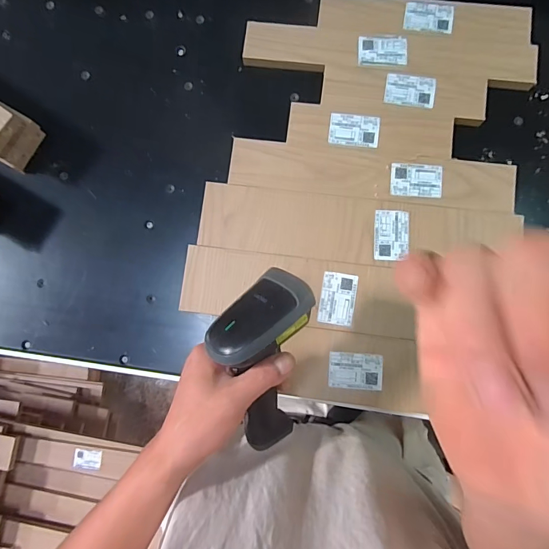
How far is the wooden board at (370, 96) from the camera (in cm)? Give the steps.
Endpoints: (322, 87), (486, 101)
Real size ≈ 20.4 cm
Apparent size = sqrt((486 - 322)^2 + (101 - 87)^2) = 165 px
Focal length ≈ 410 px
Depth = focal length * real size / apparent size = 410 * 20.4 / 165 = 50.7 cm
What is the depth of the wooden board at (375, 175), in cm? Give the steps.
Endpoints: (230, 161), (516, 189)
Real size ≈ 34.6 cm
Apparent size = sqrt((516 - 230)^2 + (189 - 161)^2) = 287 px
Depth = focal length * real size / apparent size = 410 * 34.6 / 287 = 49.4 cm
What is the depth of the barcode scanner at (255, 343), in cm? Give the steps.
Endpoints: (280, 268), (249, 444)
Real size ≈ 16.4 cm
Apparent size = sqrt((280 - 249)^2 + (444 - 268)^2) = 179 px
Depth = focal length * real size / apparent size = 410 * 16.4 / 179 = 37.6 cm
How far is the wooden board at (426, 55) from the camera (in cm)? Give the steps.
Endpoints: (245, 30), (536, 55)
Real size ≈ 36.9 cm
Apparent size = sqrt((536 - 245)^2 + (55 - 30)^2) = 292 px
Depth = focal length * real size / apparent size = 410 * 36.9 / 292 = 51.8 cm
